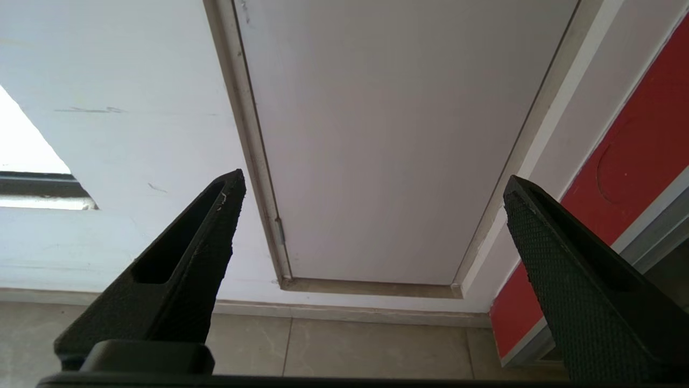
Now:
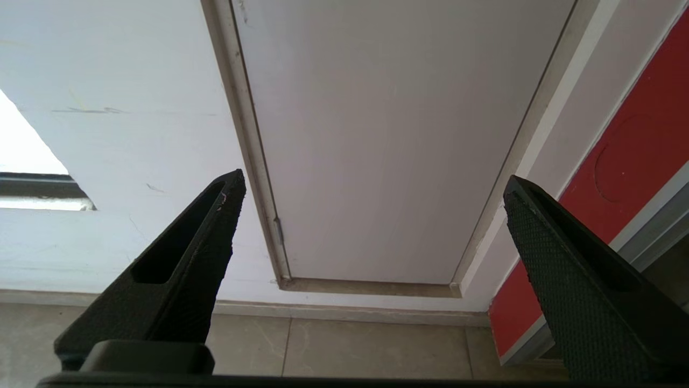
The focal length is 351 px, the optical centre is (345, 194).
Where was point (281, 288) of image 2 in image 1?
[282, 287]
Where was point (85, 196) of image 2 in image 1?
[87, 195]
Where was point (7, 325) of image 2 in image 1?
[9, 324]
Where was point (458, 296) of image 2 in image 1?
[459, 297]
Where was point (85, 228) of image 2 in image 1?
[87, 227]
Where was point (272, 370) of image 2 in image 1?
[273, 370]
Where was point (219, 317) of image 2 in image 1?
[220, 317]
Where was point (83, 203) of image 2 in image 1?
[85, 203]
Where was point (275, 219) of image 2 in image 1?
[277, 218]
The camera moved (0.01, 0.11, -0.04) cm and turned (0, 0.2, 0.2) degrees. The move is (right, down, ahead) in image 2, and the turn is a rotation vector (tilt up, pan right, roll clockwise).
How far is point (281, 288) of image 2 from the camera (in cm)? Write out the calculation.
Match in image 1: (282, 287)
Lens distortion: small
With the camera's turn undone = (282, 287) rotated by (0, -0.2, -0.2) degrees = (281, 287)
Disparity in y = 287 − 288 = -1 px, too small to triangulate
Depth by eye ≈ 108.2 cm
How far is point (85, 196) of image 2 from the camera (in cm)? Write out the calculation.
Match in image 1: (87, 195)
Lens distortion: small
With the camera's turn undone = (87, 195) rotated by (0, -0.2, -0.2) degrees = (85, 196)
Disparity in x = 85 − 85 = 0 px, too small to triangulate
Depth by eye ≈ 85.6 cm
